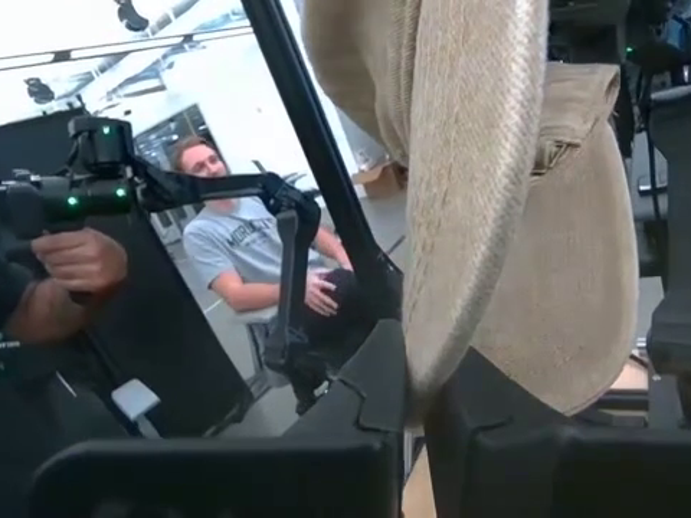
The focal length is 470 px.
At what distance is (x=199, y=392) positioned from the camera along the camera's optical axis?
2.524 m

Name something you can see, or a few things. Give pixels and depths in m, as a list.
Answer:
- hat (484, 174): 0.071 m

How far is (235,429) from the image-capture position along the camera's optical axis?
2.593 meters

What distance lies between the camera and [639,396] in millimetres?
593

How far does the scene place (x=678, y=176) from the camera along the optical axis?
486mm

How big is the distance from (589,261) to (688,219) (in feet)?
1.464

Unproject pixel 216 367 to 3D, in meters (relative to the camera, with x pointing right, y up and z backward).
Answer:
(-0.723, -0.613, -2.654)

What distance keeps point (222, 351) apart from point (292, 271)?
2.086 m

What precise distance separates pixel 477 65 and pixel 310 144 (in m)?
0.529

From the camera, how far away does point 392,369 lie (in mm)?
79

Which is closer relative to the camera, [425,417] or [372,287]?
[425,417]

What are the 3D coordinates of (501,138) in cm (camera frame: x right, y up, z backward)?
(2.3, 1.8, -6.8)

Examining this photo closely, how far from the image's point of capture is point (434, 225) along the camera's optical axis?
0.288ft

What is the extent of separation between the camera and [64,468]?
0.118ft

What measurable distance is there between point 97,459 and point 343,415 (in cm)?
3.4

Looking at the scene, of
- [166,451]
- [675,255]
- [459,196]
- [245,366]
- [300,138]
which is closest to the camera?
[166,451]

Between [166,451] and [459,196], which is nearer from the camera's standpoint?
[166,451]

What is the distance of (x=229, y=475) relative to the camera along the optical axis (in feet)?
0.117
